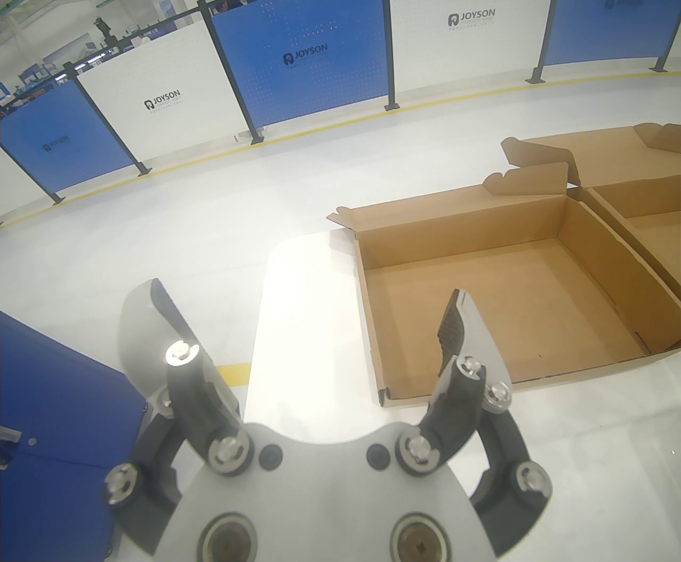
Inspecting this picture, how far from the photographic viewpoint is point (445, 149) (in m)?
1.968

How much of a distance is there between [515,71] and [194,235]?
3600 millimetres

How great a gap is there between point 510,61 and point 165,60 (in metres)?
3.348

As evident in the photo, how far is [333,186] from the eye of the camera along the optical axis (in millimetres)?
1944

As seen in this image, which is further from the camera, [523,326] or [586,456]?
[523,326]

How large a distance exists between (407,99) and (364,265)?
10.157 feet

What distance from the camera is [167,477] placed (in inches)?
2.72

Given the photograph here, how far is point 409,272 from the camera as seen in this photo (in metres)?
0.393

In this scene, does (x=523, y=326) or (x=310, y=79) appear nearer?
(x=523, y=326)

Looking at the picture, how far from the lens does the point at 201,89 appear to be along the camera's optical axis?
8.008 ft

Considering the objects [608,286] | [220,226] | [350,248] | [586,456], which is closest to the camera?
[586,456]

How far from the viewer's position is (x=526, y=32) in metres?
2.114

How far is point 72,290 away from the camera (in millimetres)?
1786

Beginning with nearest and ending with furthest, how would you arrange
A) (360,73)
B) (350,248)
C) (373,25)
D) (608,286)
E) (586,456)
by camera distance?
(586,456) < (608,286) < (350,248) < (373,25) < (360,73)

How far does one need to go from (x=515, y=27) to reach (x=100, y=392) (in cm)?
392.7

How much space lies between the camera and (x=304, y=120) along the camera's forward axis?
9.380 ft

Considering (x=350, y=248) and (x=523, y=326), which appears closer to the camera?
(x=523, y=326)

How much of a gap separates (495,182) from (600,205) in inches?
5.48

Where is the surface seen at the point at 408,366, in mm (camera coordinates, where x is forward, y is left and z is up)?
(305, -95, -103)

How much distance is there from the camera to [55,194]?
321.4 cm

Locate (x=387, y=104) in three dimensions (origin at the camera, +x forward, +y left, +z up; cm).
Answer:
(270.4, -62.1, 191.2)

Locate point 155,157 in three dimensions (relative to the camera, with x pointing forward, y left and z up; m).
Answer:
(2.975, 2.108, 1.492)

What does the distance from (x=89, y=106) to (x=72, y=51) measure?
0.688m
